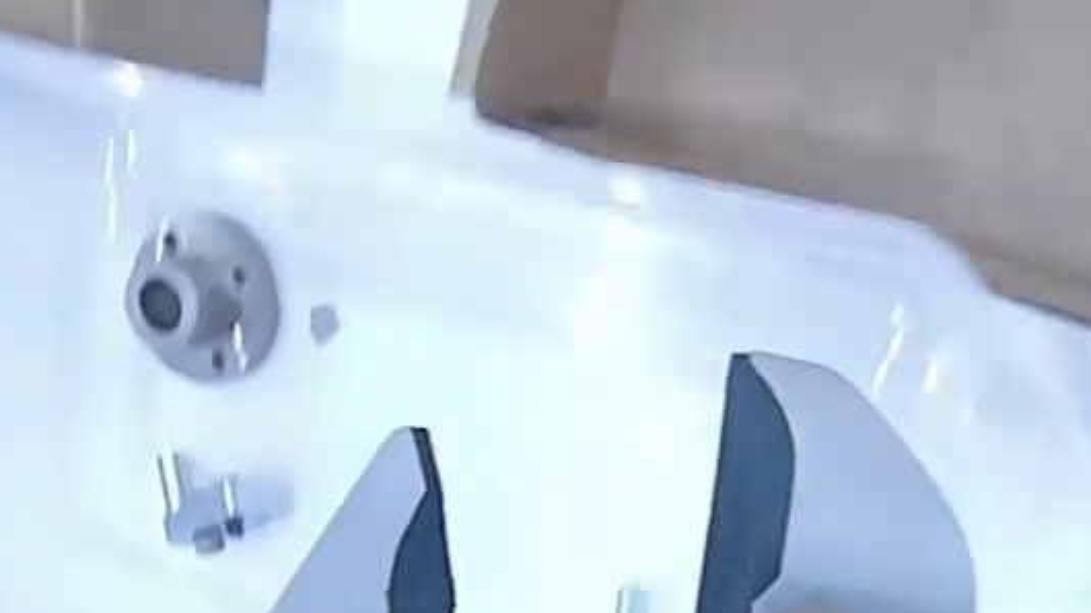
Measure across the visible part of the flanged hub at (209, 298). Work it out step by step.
Physical size ≈ 5.0 cm
Opposite edges: (136, 262), (276, 331)
Size in the image = √((276 - 136)² + (331 - 262)²) = 156 px
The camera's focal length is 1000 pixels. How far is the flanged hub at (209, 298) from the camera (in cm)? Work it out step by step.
Distance from the camera = focal length · physical size / size in the image = 1000 · 5.0 / 156 = 32.1 cm
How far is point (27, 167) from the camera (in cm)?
35.3
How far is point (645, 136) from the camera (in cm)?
27.1
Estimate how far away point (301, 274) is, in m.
0.33
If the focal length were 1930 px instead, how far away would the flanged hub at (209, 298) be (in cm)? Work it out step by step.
Distance from the camera = focal length · physical size / size in the image = 1930 · 5.0 / 156 = 61.9 cm
